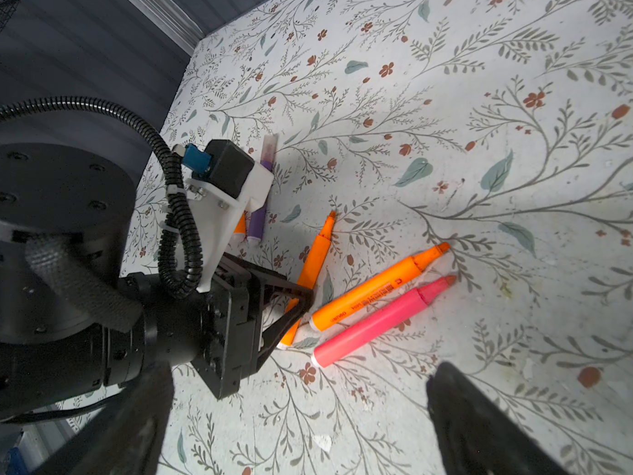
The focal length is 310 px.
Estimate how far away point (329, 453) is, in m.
0.22
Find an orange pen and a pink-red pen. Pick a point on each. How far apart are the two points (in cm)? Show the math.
Orange pen: pixel (410, 268), depth ≈ 22.3 cm
Pink-red pen: pixel (416, 300), depth ≈ 21.3 cm
Offset across the image ≈ 1.9 cm
Depth offset = 22.3 - 21.3 = 1.0 cm
Total distance = √(offset across the image² + depth offset²) = √(1.9² + 1.0²) = 2.1 cm
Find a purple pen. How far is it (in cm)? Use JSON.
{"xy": [270, 143], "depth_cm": 39.4}
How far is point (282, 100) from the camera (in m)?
0.42
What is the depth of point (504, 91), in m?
0.24
